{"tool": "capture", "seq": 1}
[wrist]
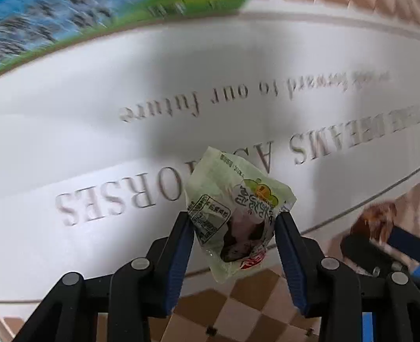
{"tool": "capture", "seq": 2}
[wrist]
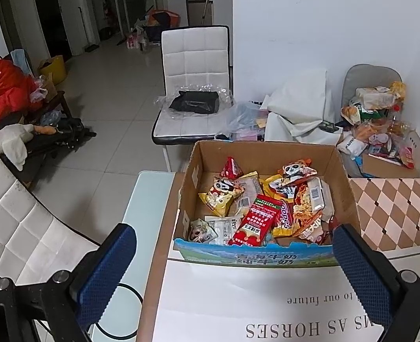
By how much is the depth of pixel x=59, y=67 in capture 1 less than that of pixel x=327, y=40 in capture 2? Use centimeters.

78 cm

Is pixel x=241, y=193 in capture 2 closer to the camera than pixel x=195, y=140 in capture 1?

no

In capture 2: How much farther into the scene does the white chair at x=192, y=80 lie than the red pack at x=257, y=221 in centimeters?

89 cm

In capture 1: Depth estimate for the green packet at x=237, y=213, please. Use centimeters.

11 cm

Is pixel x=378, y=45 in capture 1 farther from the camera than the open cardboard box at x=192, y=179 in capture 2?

no

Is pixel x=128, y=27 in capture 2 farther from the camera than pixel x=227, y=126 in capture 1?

yes

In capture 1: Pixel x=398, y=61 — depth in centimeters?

22 cm

